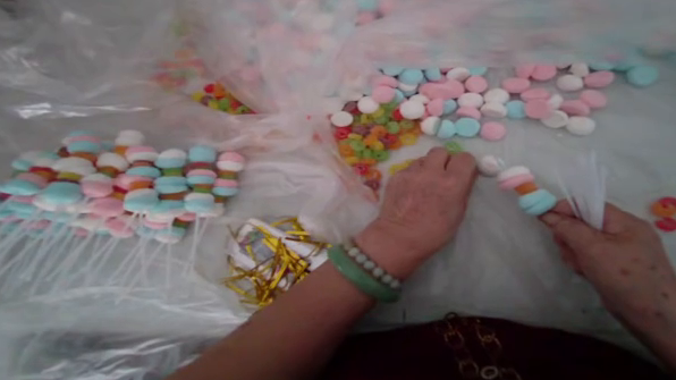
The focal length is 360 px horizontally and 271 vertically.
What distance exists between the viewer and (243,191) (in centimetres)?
42.1

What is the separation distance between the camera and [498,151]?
1.171ft

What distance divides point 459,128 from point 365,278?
0.207 meters

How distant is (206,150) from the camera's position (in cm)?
40.7

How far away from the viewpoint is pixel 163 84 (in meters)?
0.464

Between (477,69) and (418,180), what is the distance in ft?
0.621

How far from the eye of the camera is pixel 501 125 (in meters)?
0.349

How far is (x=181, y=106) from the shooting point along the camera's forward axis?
40.2 cm

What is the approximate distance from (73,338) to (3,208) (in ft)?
0.589

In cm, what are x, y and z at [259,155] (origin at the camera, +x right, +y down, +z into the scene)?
(-8.7, -5.4, 41.6)

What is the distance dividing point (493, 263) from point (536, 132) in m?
0.174

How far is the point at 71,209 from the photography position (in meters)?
0.388

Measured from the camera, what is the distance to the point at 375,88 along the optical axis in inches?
14.09

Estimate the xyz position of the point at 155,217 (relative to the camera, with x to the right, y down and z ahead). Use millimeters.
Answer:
(-182, 32, 404)

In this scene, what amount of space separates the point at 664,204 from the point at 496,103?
18.8cm

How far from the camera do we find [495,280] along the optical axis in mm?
328

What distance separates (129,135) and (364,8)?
0.310 meters

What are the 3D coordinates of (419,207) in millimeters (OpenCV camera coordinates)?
(69, 18, 311)
